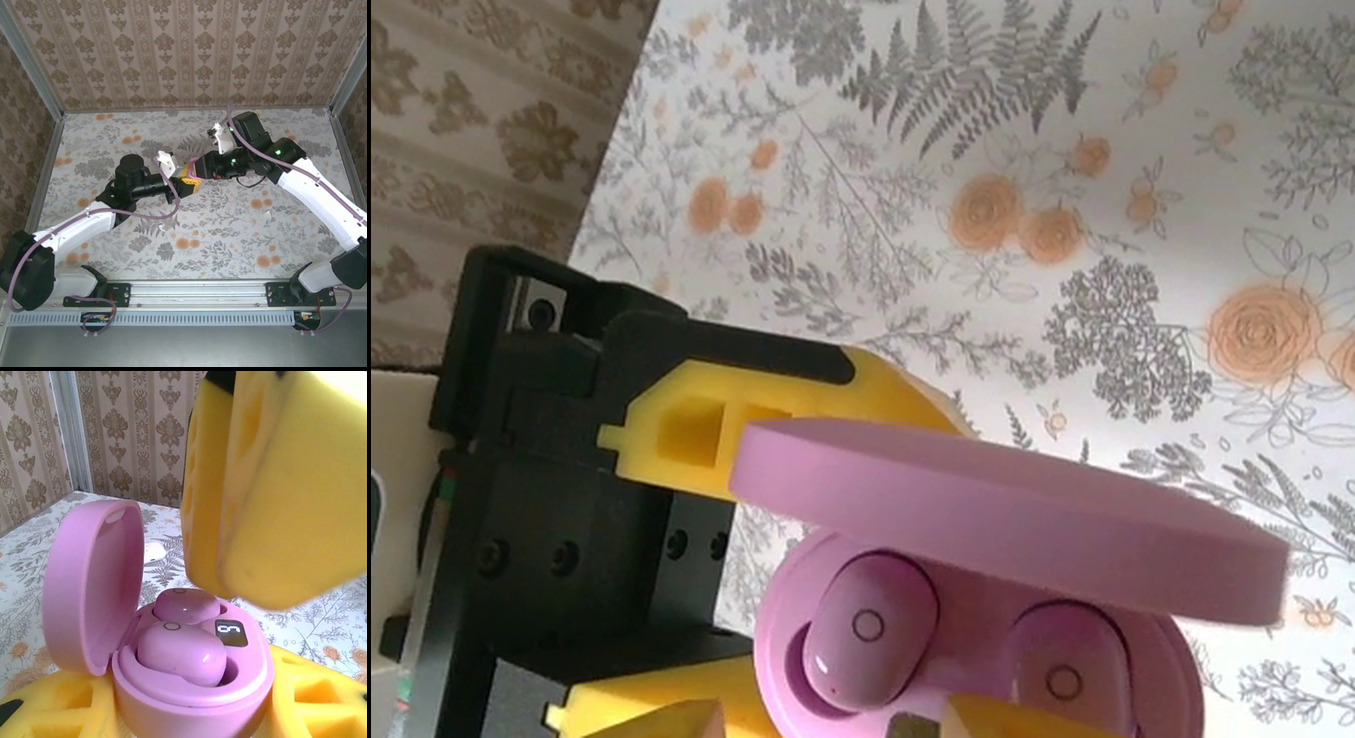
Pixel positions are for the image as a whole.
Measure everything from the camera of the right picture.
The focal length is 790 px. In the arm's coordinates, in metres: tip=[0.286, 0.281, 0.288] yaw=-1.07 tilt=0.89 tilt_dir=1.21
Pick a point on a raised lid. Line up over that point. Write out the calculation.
Raised lid: at (1009, 518)
Spot straight below the gripper: (879, 721)
Offset right in the picture ≈ 0.031 m
Offset up in the picture ≈ 0.023 m
Picture right, in the arm's axes = (cos(yaw), sin(yaw)) = (cos(-1.07), sin(-1.07)) = (0.480, -0.877)
Picture up, in the arm's axes = (-sin(yaw), cos(yaw)) = (0.877, 0.480)
Move = offset right · picture right + offset up · picture up = 0.031 · (0.480, -0.877) + 0.023 · (0.877, 0.480) = (0.035, -0.016) m
Target = tip + move = (0.286, 0.281) + (0.035, -0.016) = (0.321, 0.265) m
Distance to move = √(0.035² + (-0.016)²) = 0.038 m
Lined up already (within 0.02 m)? 0.038 ≥ 0.02, so no
